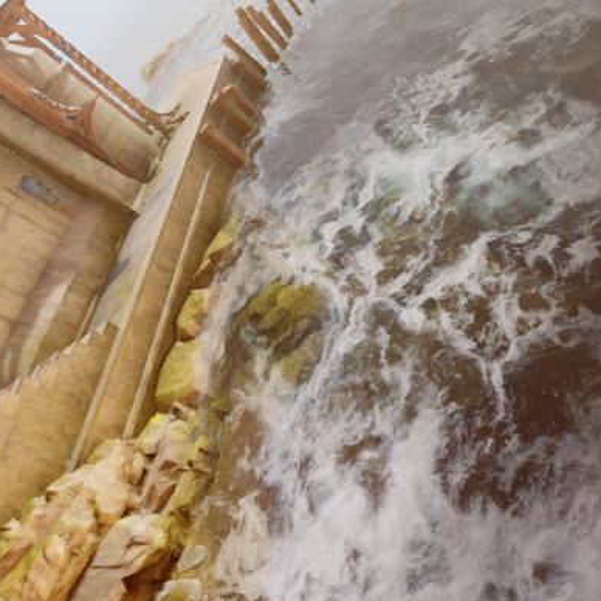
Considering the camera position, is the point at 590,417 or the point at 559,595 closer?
the point at 559,595

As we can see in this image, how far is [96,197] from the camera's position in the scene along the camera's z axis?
48.8 ft

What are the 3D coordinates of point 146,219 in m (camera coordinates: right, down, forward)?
(-4.02, -2.09, 14.09)

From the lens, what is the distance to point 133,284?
11.8m

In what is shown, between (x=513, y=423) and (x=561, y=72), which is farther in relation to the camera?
(x=561, y=72)

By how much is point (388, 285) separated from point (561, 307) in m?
2.99

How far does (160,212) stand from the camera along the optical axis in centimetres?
1335

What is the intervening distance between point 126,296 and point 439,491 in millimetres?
8555

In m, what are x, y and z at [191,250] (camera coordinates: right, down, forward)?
(-2.65, -1.19, 12.97)

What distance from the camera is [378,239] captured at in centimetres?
951

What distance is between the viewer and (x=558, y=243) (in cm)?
640

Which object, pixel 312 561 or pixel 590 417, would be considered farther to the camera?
pixel 312 561

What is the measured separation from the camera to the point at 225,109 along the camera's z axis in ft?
52.9

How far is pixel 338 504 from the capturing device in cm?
643

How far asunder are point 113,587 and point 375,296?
233 inches

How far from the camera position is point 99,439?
365 inches

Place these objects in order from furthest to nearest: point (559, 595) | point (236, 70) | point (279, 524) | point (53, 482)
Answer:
point (236, 70), point (53, 482), point (279, 524), point (559, 595)

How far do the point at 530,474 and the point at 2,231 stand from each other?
1278 centimetres

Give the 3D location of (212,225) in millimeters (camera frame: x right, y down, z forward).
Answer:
(-2267, -1948, 13945)

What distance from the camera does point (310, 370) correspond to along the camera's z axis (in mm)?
8104

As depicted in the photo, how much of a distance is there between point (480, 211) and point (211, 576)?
6.87 m

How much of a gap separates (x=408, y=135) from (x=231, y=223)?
5609 millimetres

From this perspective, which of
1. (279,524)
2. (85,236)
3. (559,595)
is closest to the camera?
(559,595)
